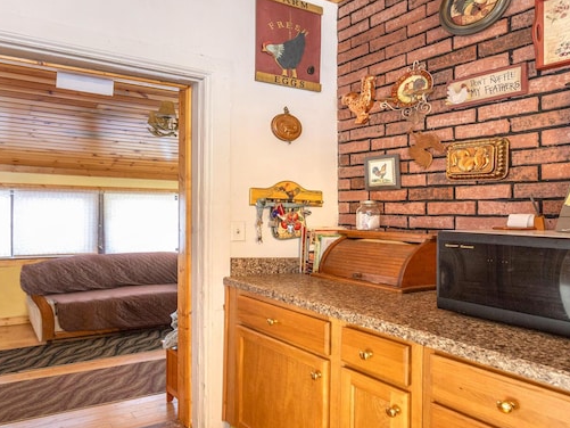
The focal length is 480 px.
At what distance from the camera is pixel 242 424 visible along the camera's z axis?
218 centimetres

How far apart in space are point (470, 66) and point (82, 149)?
13.3 feet

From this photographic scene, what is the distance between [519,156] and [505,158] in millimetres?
49

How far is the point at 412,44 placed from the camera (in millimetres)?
2184

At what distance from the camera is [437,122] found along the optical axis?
2.04 metres

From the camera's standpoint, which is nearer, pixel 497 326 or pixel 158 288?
pixel 497 326

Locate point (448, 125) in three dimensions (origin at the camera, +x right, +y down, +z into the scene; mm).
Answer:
(693, -373, 1990)

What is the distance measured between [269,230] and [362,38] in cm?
112

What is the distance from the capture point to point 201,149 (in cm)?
232

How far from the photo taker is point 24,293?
5366 millimetres

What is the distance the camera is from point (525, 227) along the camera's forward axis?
5.11 ft

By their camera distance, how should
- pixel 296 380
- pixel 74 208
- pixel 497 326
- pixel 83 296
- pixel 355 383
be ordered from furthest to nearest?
1. pixel 74 208
2. pixel 83 296
3. pixel 296 380
4. pixel 355 383
5. pixel 497 326

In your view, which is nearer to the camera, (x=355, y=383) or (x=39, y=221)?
(x=355, y=383)

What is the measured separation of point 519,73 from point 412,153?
1.85ft

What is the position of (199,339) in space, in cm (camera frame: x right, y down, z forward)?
(-42, 62, 235)

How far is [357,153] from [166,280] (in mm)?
3578

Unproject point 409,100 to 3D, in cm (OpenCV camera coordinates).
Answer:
(57, -52, 216)

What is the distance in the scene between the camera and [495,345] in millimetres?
1096

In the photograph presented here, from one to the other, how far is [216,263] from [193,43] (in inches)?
40.8

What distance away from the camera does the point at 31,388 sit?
10.7 ft

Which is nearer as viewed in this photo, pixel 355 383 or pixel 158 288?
pixel 355 383

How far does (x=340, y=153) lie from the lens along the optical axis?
266 centimetres

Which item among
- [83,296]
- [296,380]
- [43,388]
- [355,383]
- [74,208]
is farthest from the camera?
[74,208]
